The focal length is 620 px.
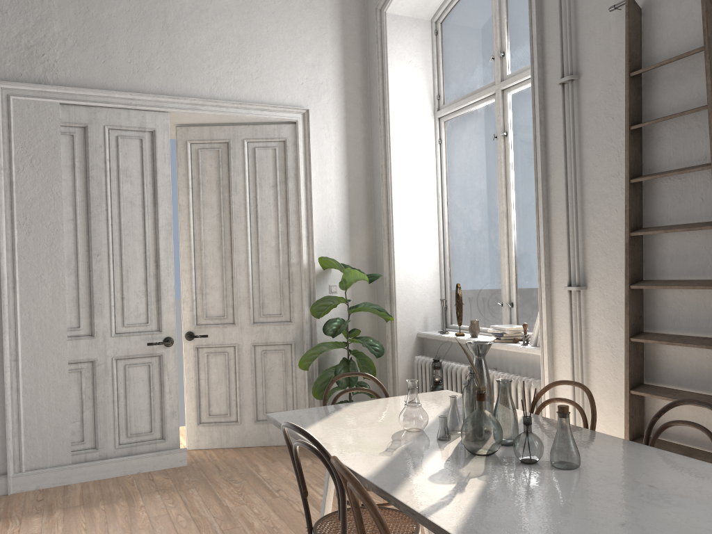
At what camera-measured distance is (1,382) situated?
4379 millimetres

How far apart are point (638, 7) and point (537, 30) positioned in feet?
2.32

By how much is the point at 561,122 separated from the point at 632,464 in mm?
2052

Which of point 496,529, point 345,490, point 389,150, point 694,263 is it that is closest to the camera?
point 496,529

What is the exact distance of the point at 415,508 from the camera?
182cm

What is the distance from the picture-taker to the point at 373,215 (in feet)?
18.6

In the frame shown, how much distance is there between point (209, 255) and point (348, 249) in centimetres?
122

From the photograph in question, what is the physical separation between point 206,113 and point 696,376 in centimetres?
397

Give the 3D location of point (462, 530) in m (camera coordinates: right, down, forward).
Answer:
(0.29, 0.69, 1.66)

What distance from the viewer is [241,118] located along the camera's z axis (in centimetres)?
523

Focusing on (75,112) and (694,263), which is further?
(75,112)

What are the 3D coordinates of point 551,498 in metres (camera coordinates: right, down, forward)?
(0.59, 0.68, 1.86)

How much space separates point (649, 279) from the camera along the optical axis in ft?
9.91

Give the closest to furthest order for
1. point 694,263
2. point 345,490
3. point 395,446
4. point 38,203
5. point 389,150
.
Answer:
1. point 345,490
2. point 395,446
3. point 694,263
4. point 38,203
5. point 389,150

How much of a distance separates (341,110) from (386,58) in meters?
0.60

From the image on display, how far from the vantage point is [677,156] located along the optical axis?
286 cm

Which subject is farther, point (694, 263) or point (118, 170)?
point (118, 170)

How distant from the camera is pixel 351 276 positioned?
503 centimetres

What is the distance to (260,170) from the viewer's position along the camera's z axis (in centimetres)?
538

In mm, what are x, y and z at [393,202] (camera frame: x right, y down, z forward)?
(322, -603, 5343)

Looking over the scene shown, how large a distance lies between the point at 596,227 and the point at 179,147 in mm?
3571

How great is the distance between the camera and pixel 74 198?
183 inches

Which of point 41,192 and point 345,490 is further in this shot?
point 41,192
